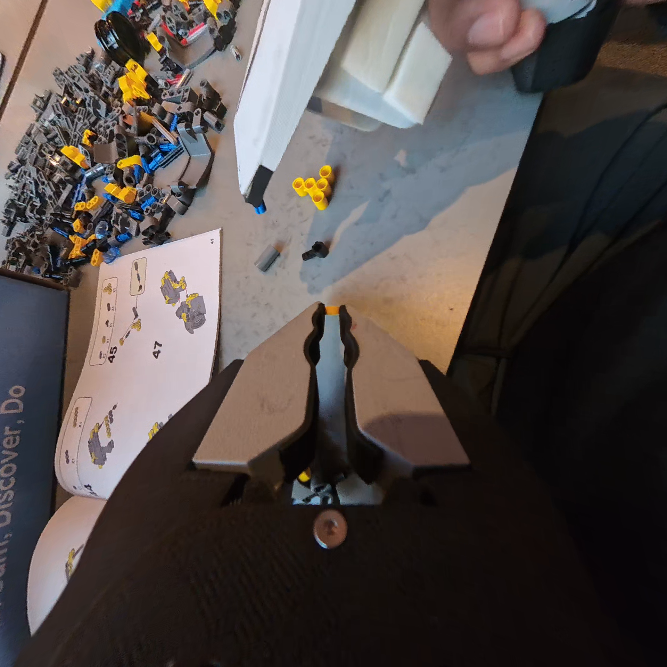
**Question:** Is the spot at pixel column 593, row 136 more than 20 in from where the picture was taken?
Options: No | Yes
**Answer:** No

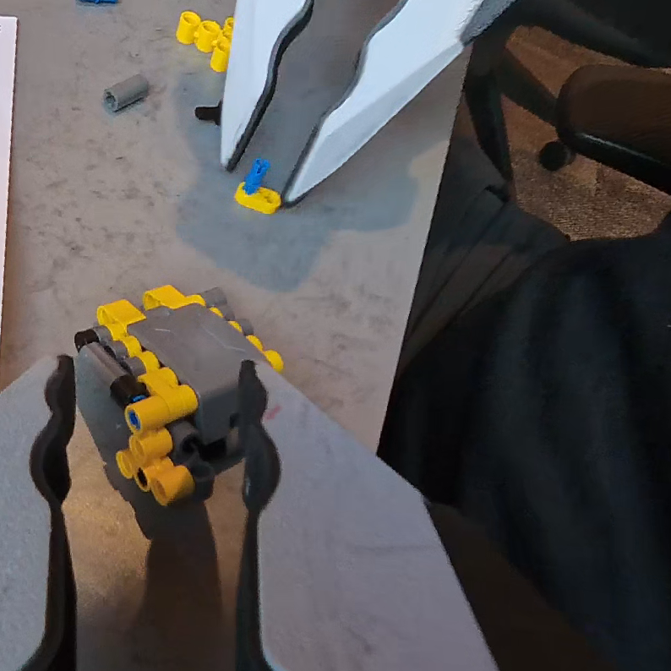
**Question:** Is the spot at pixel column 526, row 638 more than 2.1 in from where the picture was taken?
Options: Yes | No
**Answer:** Yes

